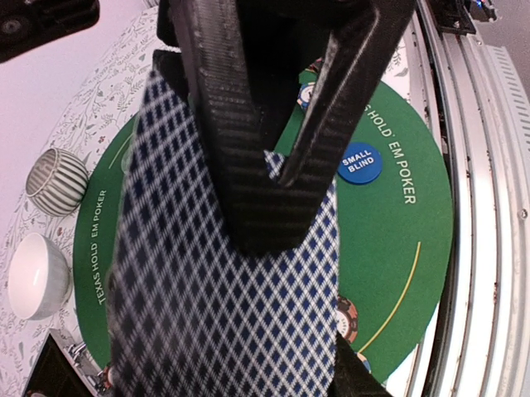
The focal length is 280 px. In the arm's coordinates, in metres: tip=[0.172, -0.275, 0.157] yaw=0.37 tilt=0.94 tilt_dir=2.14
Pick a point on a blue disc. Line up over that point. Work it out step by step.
Blue disc: at (361, 163)
Going straight down, the gripper lands at: (263, 336)
Offset right in the image ≈ 0.063 m
Offset up in the image ≈ 0.155 m
Image right, in the arm's axes = (cos(yaw), sin(yaw)) = (cos(0.37), sin(0.37)) = (0.932, 0.362)
Image up, in the arm's axes = (-sin(yaw), cos(yaw)) = (-0.362, 0.932)
Move = offset right × image right + offset up × image up = 0.063 × (0.932, 0.362) + 0.155 × (-0.362, 0.932) = (0.003, 0.167) m
New position = tip + move = (0.172, -0.275) + (0.003, 0.167) = (0.175, -0.108) m
Length of the move = √(0.003² + 0.167²) = 0.167 m
Lined up before moving (within 0.02 m)? 0.167 ≥ 0.02, so no
